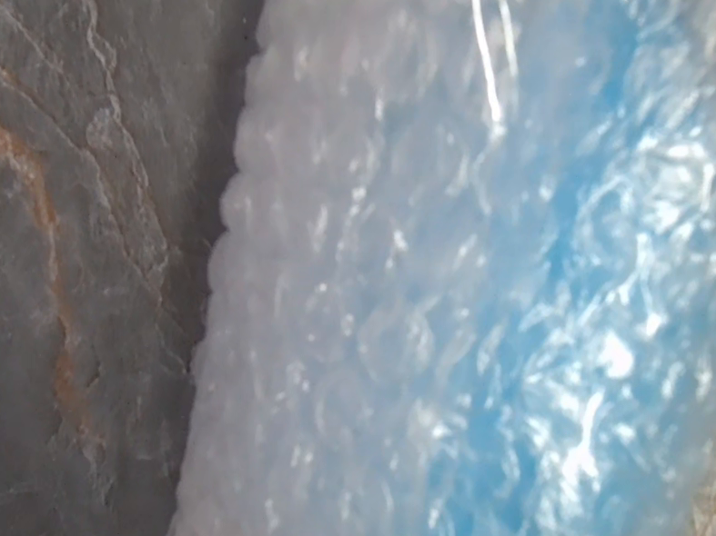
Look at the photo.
> Estimate depth: the spot at pixel (55, 211).
17.7 cm
> Are the camera and the spot at pixel (59, 11) separated by more than 12 cm? Yes or no?
yes
> From where this photo was taken, how far away is the spot at pixel (38, 412)?
17.8 cm
> Estimate how far from the lens the spot at pixel (114, 464) is.
17.5 cm
> Could you work out the distance between the spot at pixel (129, 66) and the spot at pixel (38, 412)?
9.2 cm
